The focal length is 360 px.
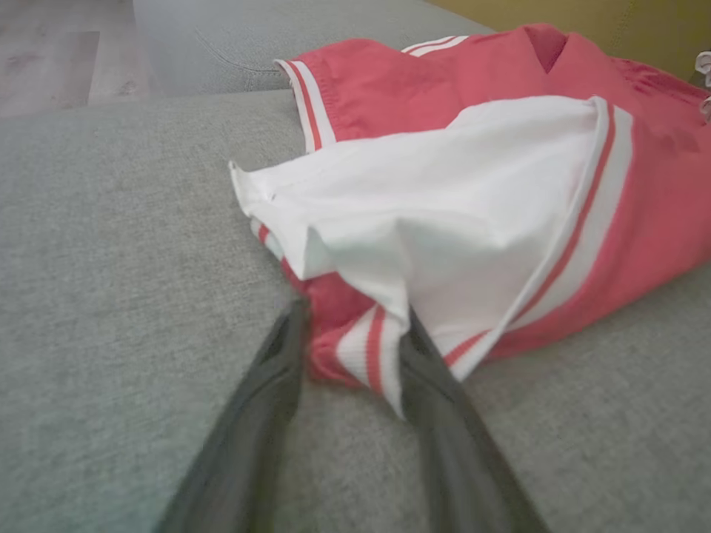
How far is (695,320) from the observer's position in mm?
117

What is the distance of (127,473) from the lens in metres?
0.068

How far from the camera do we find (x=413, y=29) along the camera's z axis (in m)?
0.537

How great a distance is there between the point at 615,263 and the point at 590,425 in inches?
1.97

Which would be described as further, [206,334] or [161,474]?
[206,334]

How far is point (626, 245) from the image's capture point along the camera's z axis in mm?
115

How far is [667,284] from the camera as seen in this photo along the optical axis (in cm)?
12.8

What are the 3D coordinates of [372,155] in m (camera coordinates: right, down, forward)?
(0.006, -0.042, 0.138)

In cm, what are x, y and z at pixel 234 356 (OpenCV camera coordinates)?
(-3.0, 2.3, 8.9)

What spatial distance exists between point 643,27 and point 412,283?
736 mm

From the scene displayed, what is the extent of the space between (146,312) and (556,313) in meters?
0.114

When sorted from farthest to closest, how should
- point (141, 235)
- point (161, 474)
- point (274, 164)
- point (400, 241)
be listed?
point (274, 164) > point (141, 235) > point (400, 241) > point (161, 474)

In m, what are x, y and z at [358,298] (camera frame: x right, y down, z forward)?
(0.001, 0.009, 0.099)

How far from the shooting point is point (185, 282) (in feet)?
0.342

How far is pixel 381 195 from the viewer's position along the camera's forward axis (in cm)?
12.9

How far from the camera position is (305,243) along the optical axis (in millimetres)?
96

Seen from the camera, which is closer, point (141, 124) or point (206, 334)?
point (206, 334)

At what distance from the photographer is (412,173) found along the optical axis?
132 mm

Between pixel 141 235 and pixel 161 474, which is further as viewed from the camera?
pixel 141 235

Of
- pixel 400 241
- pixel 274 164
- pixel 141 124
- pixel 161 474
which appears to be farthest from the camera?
pixel 141 124

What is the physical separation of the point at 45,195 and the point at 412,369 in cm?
14.7

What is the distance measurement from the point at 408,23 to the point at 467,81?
415 mm

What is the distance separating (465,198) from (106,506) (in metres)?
0.123
